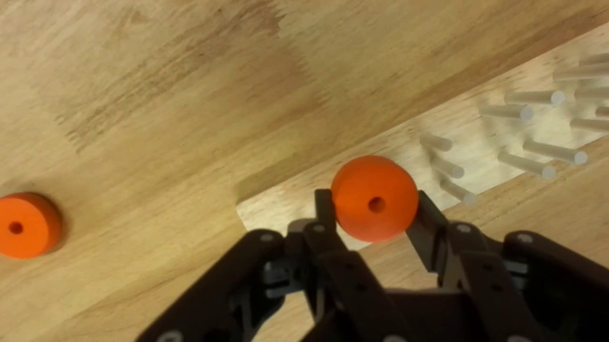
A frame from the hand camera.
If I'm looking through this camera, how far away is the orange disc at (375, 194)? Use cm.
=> 15.0 centimetres
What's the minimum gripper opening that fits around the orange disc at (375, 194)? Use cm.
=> 3.6 centimetres
